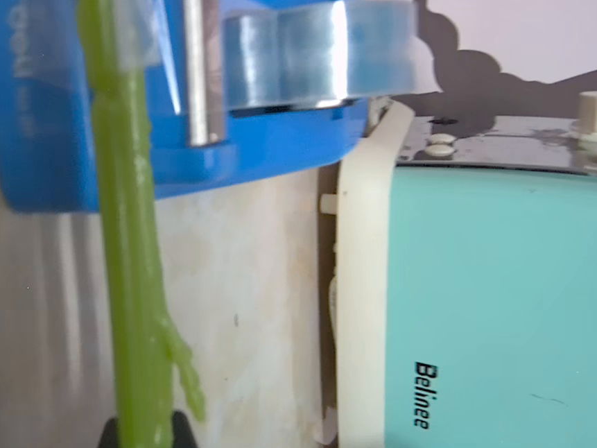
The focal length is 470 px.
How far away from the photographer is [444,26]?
0.474 m

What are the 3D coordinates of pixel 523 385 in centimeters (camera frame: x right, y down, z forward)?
(11.2, 7.9, 31.2)

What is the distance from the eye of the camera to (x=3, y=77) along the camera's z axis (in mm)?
72

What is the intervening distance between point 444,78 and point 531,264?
24.2 centimetres

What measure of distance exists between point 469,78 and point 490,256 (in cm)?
23.8

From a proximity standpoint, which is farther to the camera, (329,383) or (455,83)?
(455,83)

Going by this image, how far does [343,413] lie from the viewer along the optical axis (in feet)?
1.120

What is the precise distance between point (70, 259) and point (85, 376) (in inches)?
1.18

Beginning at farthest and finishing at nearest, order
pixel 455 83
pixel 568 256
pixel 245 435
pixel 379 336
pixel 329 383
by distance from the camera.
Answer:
1. pixel 455 83
2. pixel 329 383
3. pixel 379 336
4. pixel 568 256
5. pixel 245 435

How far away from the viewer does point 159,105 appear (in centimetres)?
7.2

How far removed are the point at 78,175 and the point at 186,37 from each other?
0.029m

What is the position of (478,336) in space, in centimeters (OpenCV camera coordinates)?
(9.1, 5.6, 30.8)

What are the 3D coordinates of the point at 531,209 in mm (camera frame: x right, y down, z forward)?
(109, -9, 283)

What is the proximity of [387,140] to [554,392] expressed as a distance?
0.492ft

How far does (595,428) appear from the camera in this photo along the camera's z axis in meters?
0.312

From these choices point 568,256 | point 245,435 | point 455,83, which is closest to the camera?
point 245,435

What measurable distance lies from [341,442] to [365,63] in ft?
0.951

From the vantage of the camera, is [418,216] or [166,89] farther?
[418,216]

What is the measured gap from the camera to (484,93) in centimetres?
48.2

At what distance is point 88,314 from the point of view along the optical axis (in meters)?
0.112

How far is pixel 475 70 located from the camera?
1.571 feet

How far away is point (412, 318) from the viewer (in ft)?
1.029
